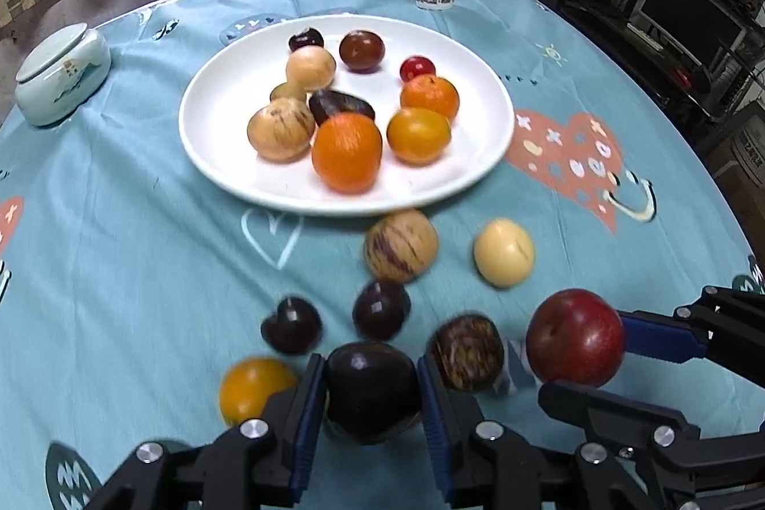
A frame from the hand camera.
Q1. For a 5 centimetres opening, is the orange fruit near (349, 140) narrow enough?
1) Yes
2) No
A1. 1

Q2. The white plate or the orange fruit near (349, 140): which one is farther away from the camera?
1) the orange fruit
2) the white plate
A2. 2

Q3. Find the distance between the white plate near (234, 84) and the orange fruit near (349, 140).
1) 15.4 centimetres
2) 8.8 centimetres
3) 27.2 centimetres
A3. 1

